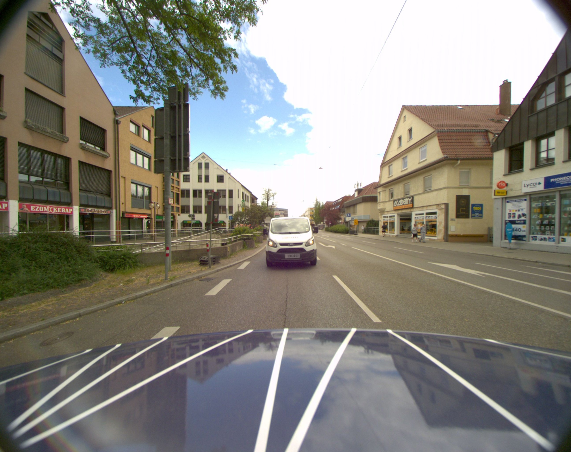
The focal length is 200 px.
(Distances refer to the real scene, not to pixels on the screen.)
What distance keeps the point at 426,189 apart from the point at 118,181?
29.2m

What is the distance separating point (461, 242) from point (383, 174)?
1464 cm

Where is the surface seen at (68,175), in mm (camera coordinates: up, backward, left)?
(3718, -14223, 15490)

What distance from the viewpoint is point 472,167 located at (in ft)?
56.0

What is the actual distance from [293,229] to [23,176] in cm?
1729

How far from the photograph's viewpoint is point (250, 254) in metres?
11.9

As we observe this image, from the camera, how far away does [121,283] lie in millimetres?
5833

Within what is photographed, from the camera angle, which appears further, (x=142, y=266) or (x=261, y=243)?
(x=261, y=243)

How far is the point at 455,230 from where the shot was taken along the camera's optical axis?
56.3 feet

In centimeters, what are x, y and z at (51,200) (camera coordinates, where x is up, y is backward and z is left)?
(181, -1303, 1529)

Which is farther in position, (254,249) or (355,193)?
(355,193)

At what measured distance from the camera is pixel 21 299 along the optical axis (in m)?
4.05

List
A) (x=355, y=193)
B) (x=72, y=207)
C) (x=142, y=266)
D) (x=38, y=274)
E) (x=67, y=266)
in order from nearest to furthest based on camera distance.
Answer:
(x=38, y=274) → (x=67, y=266) → (x=142, y=266) → (x=72, y=207) → (x=355, y=193)

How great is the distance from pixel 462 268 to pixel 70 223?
23.1 metres

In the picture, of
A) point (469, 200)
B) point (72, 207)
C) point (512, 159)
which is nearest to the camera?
point (512, 159)

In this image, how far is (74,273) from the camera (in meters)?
5.23

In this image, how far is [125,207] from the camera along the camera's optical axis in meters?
19.0

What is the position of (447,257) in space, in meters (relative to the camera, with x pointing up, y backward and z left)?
(-1.49, -10.19, -8.21)

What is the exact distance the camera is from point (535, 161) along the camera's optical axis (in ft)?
37.0

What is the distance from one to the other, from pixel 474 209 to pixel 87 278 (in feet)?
80.7

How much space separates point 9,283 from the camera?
4328 millimetres

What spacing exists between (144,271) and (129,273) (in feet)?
1.35

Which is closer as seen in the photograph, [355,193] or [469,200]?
[469,200]
